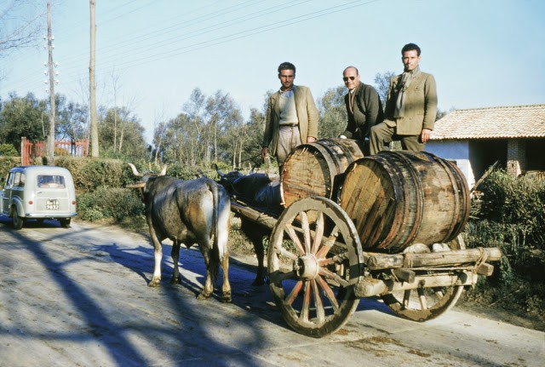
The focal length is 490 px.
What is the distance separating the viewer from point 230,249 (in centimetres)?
1121

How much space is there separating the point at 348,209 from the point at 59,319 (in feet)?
11.4

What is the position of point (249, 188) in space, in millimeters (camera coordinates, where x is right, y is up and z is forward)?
(-347, -79, 7484)

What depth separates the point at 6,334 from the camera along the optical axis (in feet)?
16.3

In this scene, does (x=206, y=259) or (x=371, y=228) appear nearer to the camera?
(x=371, y=228)

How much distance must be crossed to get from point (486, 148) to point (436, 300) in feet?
75.8

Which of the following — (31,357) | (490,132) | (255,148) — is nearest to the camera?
(31,357)

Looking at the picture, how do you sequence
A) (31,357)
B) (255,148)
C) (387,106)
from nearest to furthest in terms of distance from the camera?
(31,357) → (387,106) → (255,148)

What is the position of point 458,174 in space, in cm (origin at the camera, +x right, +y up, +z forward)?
(190, 10, 498)

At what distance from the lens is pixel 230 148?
154 feet

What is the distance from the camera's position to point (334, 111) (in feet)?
131

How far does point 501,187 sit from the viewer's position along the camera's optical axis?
979cm

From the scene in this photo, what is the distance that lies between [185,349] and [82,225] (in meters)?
12.0

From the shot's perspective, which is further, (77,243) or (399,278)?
(77,243)

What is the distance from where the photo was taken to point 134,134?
152ft

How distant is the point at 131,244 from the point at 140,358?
7.82m

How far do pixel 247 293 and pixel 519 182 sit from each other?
6.04 metres

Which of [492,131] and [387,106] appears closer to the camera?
[387,106]

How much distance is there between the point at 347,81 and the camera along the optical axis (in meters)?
6.82

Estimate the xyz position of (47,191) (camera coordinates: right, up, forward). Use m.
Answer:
(-6.50, -0.22, 14.05)

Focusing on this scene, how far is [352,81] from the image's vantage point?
6789 millimetres

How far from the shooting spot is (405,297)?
5.91 metres

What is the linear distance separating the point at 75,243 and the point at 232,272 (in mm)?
4993
